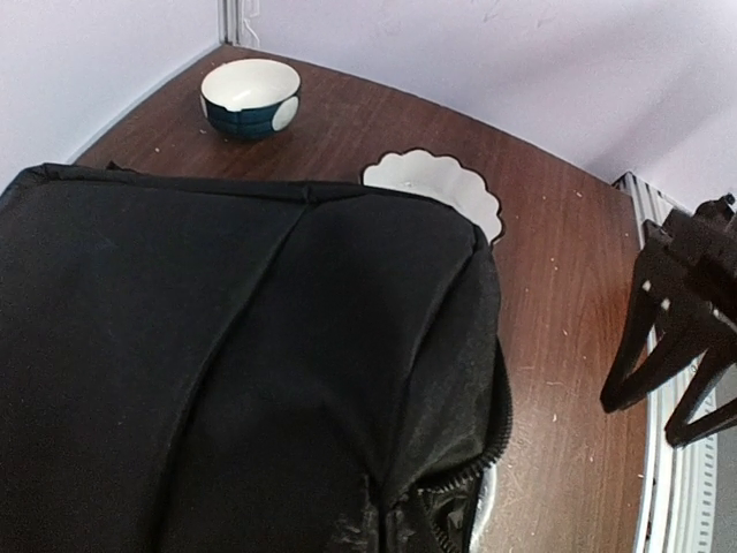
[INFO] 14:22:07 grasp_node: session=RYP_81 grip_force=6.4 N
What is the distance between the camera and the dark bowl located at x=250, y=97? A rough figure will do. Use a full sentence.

The picture puts the dark bowl located at x=250, y=97 at a depth of 15 in.

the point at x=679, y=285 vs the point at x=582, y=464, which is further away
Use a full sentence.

Comparing how far the point at x=679, y=285 and the point at x=582, y=464 are from the camera, the farther is the point at x=582, y=464.

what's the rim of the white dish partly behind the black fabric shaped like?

It's scalloped, with a wavy flower-like edge.

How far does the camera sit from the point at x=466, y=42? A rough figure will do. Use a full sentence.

The point at x=466, y=42 lies at roughly 19 in from the camera.

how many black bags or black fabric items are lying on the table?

just one

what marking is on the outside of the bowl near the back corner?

white round spots

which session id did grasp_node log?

RYP_81

